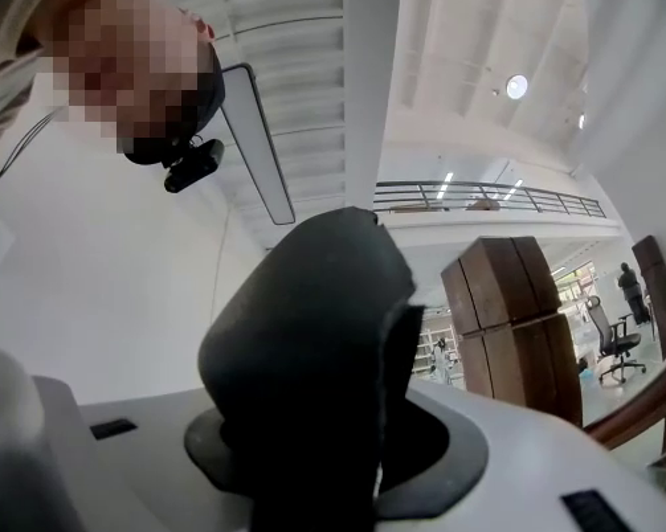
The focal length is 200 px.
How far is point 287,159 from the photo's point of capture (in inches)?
58.56

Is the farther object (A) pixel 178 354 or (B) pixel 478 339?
(A) pixel 178 354

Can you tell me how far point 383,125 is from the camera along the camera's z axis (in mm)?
1072

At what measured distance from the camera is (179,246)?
109.4 centimetres

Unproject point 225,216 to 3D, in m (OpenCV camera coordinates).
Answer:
(-0.981, -0.459, 1.695)

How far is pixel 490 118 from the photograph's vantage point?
2629mm

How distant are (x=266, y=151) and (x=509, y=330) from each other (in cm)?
128.7

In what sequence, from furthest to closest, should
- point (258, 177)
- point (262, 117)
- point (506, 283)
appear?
point (258, 177) → point (262, 117) → point (506, 283)

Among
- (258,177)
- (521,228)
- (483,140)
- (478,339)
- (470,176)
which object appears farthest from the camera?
(470,176)

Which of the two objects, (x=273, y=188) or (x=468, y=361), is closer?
(x=468, y=361)

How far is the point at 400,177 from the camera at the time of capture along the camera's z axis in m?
3.416

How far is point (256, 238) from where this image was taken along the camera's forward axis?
236.7cm

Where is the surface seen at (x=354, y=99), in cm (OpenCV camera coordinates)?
(11.9, -101.1, 101.6)

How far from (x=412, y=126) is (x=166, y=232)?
143.21 inches

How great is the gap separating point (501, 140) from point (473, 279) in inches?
188.70

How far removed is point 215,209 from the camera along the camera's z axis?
1.535m

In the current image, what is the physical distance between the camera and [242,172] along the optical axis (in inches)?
60.85

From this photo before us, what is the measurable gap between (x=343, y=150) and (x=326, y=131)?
8.34 inches

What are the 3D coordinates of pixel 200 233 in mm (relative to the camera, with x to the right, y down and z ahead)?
(-973, -244, 1322)

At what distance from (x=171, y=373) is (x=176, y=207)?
3.277ft

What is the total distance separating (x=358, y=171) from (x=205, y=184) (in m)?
1.218

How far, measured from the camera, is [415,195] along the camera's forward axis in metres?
3.069

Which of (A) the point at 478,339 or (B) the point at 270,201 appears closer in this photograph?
(A) the point at 478,339
